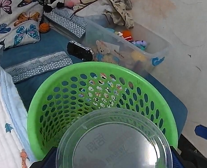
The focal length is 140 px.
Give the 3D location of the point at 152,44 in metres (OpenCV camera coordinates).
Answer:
(0.292, -0.251, 0.783)

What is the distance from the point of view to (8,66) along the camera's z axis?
2.212 feet

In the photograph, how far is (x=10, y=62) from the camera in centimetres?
69.4

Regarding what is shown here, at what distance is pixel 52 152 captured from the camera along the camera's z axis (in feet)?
0.309

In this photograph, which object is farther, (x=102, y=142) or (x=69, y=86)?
(x=69, y=86)

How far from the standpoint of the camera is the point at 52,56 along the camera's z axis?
78.3cm

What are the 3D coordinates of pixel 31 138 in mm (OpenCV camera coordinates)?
(-101, 69, 158)

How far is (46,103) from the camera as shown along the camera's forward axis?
227 millimetres

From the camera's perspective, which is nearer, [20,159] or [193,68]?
[20,159]

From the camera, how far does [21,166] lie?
5.24 inches

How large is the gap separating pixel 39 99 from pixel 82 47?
1.967ft

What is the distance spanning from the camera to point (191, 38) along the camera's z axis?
61.0cm

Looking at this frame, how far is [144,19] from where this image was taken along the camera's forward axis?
0.758 meters

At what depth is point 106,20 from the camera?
790 millimetres

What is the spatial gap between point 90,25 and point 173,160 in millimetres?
703

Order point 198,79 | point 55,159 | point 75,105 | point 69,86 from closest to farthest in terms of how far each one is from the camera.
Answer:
point 55,159 → point 69,86 → point 75,105 → point 198,79

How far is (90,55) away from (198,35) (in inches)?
23.83

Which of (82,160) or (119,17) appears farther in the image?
(119,17)

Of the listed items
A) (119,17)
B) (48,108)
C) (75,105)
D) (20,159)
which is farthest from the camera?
(119,17)

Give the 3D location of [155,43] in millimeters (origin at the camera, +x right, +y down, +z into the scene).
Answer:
(306, -257, 769)

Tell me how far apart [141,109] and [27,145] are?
0.260m

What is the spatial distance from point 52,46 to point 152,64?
642 mm

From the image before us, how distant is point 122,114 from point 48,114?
7.37 inches
